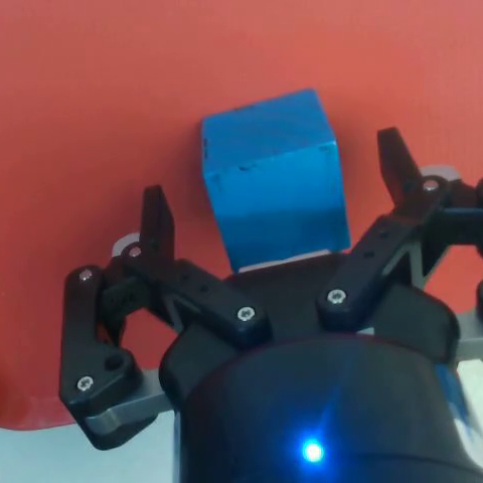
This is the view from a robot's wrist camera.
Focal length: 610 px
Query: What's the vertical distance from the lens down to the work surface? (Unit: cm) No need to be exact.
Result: About 24 cm
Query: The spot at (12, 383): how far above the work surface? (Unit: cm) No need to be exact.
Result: About 0 cm
